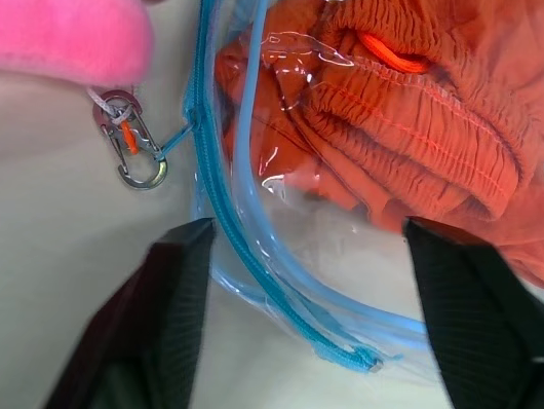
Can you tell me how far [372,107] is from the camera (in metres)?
0.133

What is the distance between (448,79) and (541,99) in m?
0.053

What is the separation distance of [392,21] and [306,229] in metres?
0.080

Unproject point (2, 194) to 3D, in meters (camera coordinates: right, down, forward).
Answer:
(-0.074, -0.003, 0.111)

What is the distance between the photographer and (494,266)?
0.072m

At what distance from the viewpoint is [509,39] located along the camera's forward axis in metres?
0.158

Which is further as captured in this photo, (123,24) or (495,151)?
(495,151)

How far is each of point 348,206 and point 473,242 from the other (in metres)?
0.069

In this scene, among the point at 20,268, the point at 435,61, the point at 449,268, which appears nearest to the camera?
the point at 449,268

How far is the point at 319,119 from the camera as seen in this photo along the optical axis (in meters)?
0.135

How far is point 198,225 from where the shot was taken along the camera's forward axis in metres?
0.099

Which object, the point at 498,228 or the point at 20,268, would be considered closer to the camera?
the point at 20,268

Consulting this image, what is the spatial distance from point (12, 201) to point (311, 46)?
0.340ft

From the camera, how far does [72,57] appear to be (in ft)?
0.324

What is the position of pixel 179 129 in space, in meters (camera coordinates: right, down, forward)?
(-0.031, -0.025, 0.136)

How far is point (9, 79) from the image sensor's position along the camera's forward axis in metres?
0.116

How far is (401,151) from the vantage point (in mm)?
135
